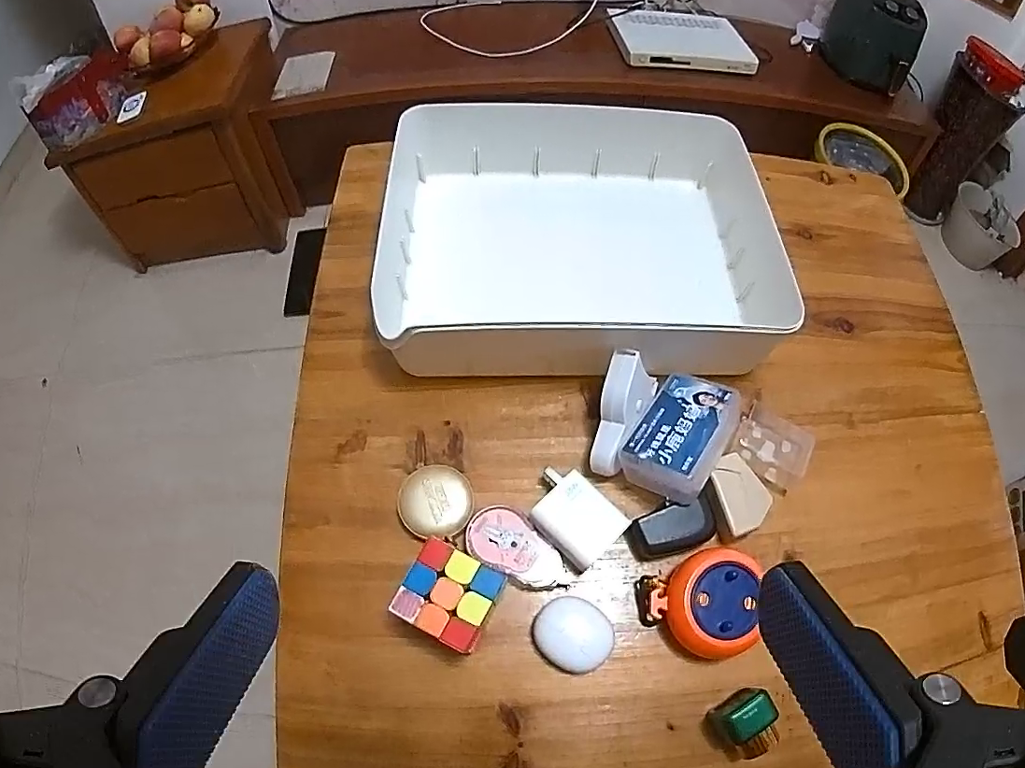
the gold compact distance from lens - 387 mm
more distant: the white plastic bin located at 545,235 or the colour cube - the white plastic bin
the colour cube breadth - 53 mm
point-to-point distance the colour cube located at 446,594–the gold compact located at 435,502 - 77 mm
